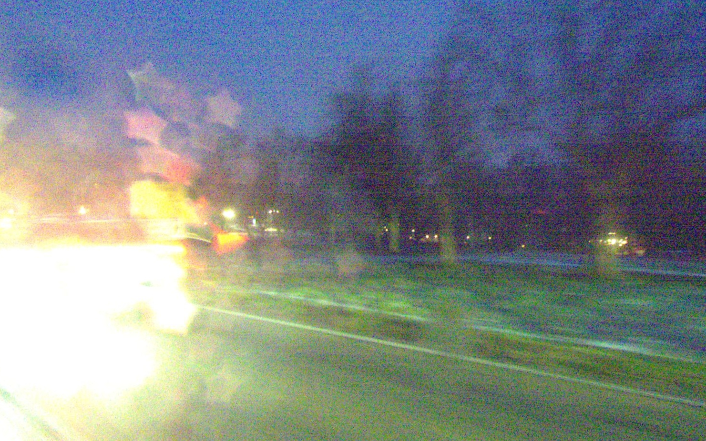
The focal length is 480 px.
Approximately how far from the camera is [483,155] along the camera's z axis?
14168mm

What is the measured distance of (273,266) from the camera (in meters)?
17.2

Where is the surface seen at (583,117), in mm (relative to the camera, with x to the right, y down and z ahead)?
(5789, -2504, 11713)

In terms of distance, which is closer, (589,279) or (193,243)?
(193,243)

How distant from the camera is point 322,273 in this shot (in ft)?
49.2

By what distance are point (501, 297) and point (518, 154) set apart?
5.33m

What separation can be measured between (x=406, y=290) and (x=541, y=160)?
6391 mm

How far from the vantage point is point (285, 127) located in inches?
1608

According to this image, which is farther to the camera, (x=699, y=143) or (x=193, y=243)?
(x=699, y=143)

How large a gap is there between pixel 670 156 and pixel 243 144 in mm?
32284

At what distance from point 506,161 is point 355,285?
5.68 metres

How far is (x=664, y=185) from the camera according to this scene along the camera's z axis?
18529mm

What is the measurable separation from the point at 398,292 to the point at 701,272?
1099 cm

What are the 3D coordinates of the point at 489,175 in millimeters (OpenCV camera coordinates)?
(3850, -1246, 13267)

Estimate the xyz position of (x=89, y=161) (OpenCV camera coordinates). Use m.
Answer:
(-7.51, -1.63, 13.78)

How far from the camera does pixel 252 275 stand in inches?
560

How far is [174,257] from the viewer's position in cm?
653

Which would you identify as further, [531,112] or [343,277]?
[343,277]

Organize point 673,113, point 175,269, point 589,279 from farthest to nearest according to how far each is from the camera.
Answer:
point 673,113 → point 589,279 → point 175,269

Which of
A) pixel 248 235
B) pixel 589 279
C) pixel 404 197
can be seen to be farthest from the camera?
pixel 248 235

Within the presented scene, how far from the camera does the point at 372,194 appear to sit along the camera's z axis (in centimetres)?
3006

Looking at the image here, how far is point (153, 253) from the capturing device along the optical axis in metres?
6.36

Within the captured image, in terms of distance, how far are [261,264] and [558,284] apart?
1070 centimetres
